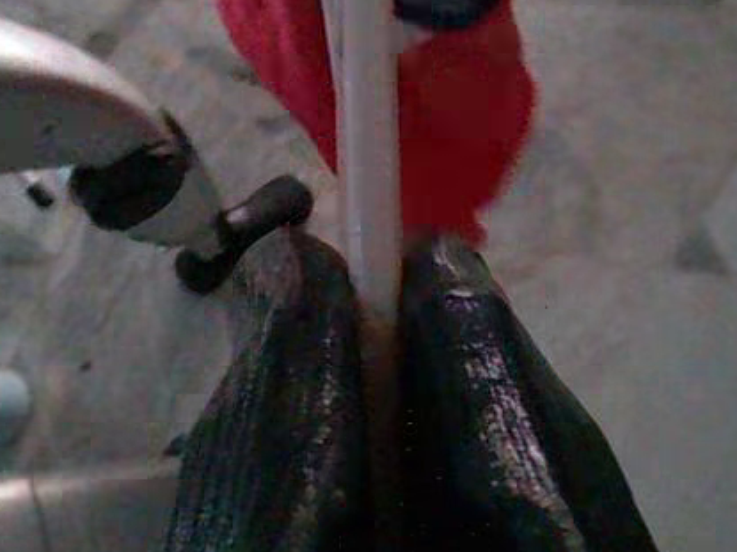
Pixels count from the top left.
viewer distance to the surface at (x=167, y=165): 46.0 centimetres
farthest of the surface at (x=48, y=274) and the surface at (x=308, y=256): the surface at (x=48, y=274)
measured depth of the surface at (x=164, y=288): 81.4 centimetres
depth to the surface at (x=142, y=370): 79.6 centimetres
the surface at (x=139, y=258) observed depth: 83.3 centimetres
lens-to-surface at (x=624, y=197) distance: 72.5 centimetres
